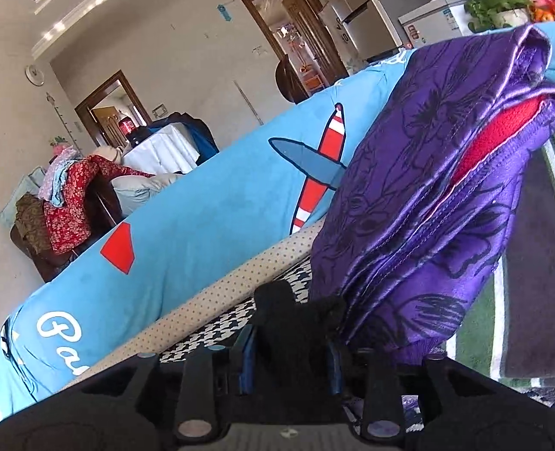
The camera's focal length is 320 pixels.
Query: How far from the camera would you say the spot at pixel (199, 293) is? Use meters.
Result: 0.41
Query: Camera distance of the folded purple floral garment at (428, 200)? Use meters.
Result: 0.16
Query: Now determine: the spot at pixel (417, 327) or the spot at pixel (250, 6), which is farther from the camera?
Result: spot at pixel (250, 6)
